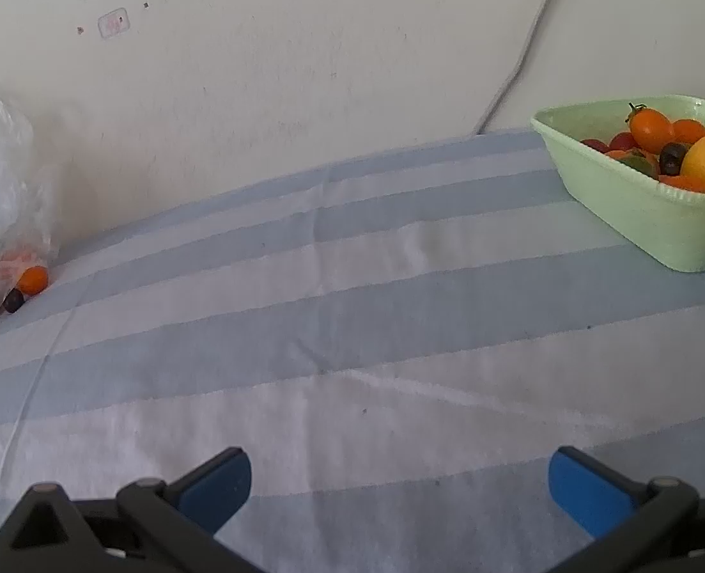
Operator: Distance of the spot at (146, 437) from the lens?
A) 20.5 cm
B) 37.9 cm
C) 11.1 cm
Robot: A)
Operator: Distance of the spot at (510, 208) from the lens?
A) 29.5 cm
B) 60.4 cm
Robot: A)
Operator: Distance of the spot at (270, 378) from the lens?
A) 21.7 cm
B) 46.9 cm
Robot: A)
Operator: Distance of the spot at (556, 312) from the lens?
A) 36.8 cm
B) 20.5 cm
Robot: B)
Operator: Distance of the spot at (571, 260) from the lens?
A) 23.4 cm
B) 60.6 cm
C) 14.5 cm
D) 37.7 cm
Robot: A)
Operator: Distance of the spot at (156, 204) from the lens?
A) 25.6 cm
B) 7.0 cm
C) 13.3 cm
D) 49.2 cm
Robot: D)
